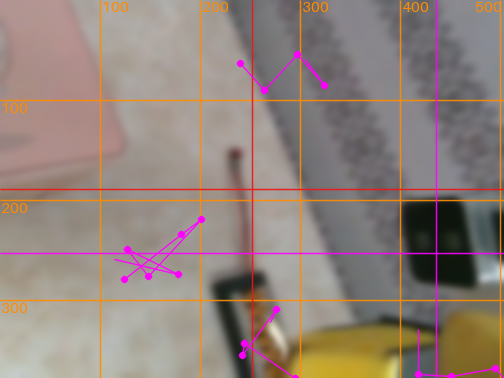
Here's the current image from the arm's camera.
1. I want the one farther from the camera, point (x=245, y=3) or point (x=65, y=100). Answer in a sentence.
Of point (x=245, y=3) and point (x=65, y=100), the one with the larger depth is point (x=245, y=3).
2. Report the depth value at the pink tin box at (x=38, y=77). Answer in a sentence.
Relative to the camera, the pink tin box at (x=38, y=77) sits at a depth of 320 millimetres.
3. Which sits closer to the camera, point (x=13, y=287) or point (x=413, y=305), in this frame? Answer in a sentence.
Weighing point (x=13, y=287) against point (x=413, y=305) for camera distance, the nearer is point (x=13, y=287).
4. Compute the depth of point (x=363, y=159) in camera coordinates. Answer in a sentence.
Looking through the camera, point (x=363, y=159) is about 735 millimetres away.
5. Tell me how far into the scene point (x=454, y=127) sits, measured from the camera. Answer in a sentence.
From the lens, point (x=454, y=127) is about 668 millimetres away.
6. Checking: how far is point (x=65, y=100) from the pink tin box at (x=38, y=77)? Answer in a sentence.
distance from point (x=65, y=100) to the pink tin box at (x=38, y=77) is roughly 23 millimetres
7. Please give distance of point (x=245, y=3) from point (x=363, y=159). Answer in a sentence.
Taking depth into account, point (x=245, y=3) and point (x=363, y=159) are 320 millimetres apart.
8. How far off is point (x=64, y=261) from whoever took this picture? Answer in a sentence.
Relative to the camera, point (x=64, y=261) sits at a depth of 385 millimetres.
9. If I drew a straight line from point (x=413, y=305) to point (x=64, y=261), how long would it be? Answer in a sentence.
A string stretched from point (x=413, y=305) to point (x=64, y=261) would measure 494 millimetres.
